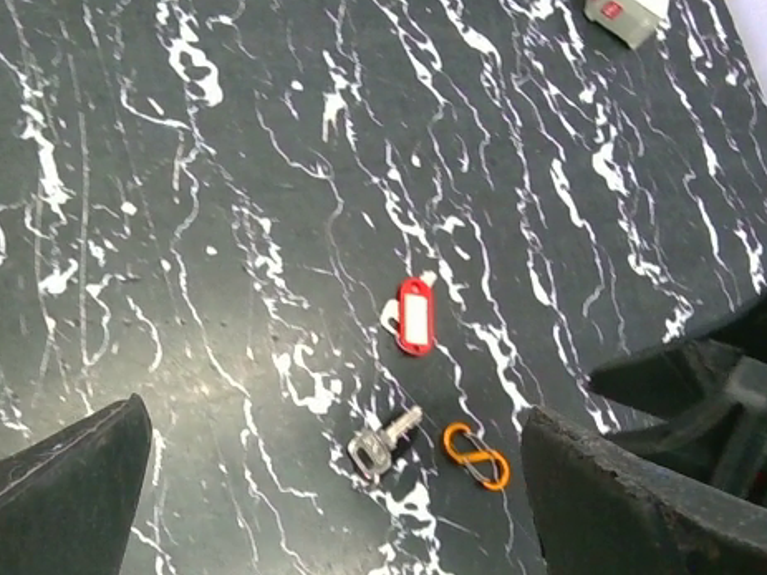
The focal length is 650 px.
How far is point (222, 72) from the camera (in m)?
0.387
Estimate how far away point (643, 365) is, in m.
0.315
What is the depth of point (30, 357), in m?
0.313
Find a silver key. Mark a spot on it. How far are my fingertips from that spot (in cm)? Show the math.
Where the fingertips would meet: at (331, 413), depth ≈ 14.9 cm
Silver key: at (371, 446), depth ≈ 37.0 cm
Forward = object depth - fingertip depth = 37.0 - 14.9 = 22.1 cm
Right of the fingertips ≈ 2.0 cm
Down from the fingertips ≈ 4.7 cm
Total distance = √(forward² + right² + down²) = √(22.1² + 2.0² + 4.7²) = 22.7 cm
